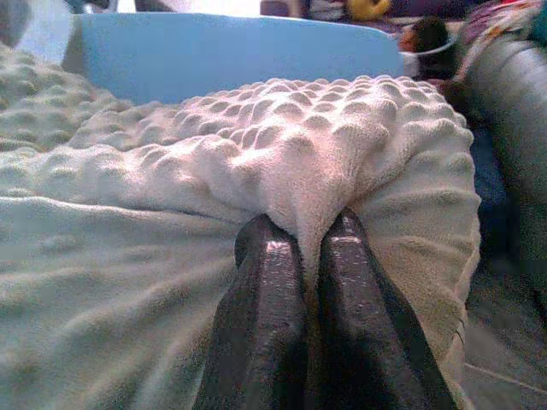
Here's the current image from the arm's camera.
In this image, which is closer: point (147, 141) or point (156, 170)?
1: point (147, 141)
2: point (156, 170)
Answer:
2: point (156, 170)
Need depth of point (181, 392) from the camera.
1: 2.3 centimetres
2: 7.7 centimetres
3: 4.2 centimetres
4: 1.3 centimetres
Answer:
2: 7.7 centimetres
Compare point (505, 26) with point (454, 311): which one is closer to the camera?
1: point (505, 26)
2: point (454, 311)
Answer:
2: point (454, 311)
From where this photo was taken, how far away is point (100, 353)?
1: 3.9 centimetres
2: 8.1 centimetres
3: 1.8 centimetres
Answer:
2: 8.1 centimetres
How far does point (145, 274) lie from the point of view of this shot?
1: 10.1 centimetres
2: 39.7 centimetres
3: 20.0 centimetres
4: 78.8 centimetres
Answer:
1: 10.1 centimetres
